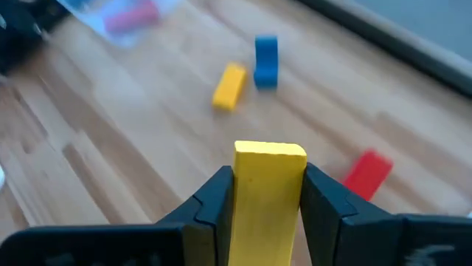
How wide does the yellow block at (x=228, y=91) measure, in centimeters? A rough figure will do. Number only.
3

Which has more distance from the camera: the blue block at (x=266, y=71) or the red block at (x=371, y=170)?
blue block

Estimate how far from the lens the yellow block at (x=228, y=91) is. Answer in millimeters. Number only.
323

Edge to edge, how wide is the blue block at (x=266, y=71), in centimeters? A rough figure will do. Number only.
3

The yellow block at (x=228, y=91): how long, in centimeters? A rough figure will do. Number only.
7

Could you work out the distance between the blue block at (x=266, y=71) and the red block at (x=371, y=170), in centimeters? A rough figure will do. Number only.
17

